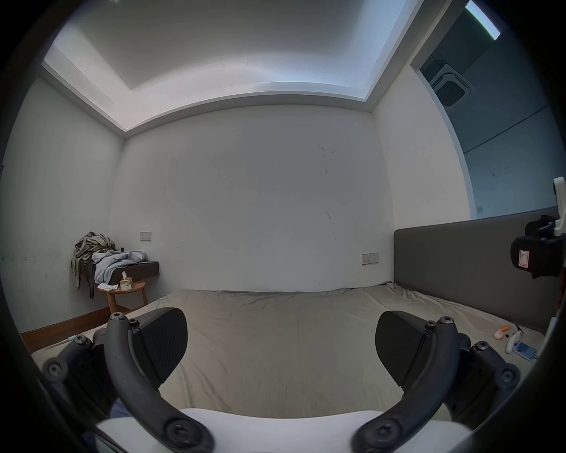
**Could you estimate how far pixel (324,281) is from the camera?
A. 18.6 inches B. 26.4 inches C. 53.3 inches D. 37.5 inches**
C

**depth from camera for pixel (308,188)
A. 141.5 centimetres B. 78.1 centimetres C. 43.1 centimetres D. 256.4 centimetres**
A

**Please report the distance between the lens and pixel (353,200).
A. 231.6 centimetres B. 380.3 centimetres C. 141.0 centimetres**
C

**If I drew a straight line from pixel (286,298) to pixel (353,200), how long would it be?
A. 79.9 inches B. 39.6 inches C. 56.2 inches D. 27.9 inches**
B

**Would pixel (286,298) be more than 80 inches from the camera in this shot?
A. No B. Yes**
A

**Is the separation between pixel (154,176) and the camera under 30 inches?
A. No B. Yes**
A

